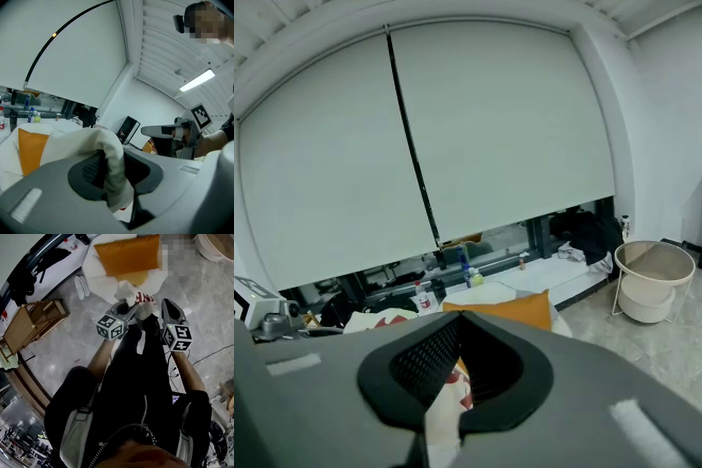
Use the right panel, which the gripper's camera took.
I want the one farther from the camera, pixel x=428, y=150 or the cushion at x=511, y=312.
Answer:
pixel x=428, y=150
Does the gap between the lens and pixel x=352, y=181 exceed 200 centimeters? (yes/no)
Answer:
no
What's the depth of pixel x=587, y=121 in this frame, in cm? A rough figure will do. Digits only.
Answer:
102
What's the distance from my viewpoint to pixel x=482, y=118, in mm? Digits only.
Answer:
918
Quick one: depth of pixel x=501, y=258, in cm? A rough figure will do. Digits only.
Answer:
137
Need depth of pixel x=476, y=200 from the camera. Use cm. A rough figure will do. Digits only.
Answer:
102
